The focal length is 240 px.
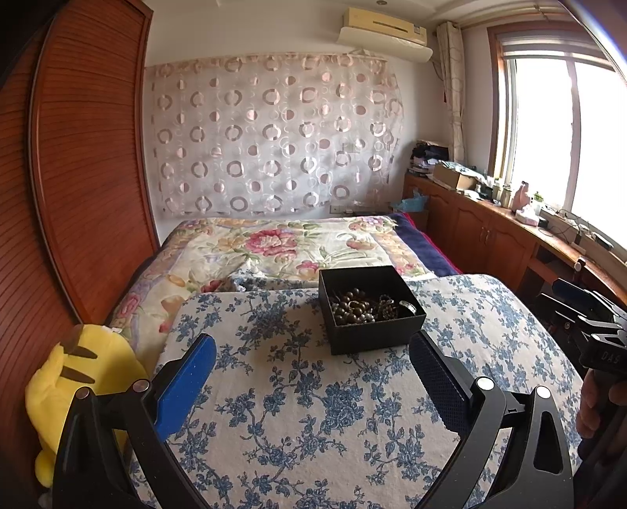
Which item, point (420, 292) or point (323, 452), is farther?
point (420, 292)

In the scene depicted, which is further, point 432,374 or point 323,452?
point 323,452

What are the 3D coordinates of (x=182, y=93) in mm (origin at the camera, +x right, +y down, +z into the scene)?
(-1113, -1473, 1432)

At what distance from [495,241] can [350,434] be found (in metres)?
1.55

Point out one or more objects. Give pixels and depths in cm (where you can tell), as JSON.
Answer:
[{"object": "floral bedspread", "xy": [281, 244], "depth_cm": 122.3}, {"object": "black box", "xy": [371, 309], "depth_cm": 34.6}, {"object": "circle-patterned curtain", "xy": [270, 132], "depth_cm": 179.6}, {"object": "yellow plush toy", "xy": [53, 397]}, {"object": "blue-flowered cloth", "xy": [298, 422], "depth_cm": 22.5}]

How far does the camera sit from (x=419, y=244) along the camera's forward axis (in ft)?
4.10

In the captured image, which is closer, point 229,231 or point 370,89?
point 229,231

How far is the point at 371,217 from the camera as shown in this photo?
1566 millimetres

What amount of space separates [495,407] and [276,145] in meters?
2.14

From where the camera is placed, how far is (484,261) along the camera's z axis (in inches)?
52.04

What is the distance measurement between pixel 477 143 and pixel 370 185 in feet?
3.73

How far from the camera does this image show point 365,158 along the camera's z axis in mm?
2018

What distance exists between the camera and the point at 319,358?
0.30 meters

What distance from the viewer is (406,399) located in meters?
0.24

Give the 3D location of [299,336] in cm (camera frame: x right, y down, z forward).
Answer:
(-1.9, 10.2, 33.7)

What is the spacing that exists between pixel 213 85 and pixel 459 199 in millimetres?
2173

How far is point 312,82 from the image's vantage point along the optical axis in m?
1.61

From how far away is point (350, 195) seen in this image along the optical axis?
7.165 feet
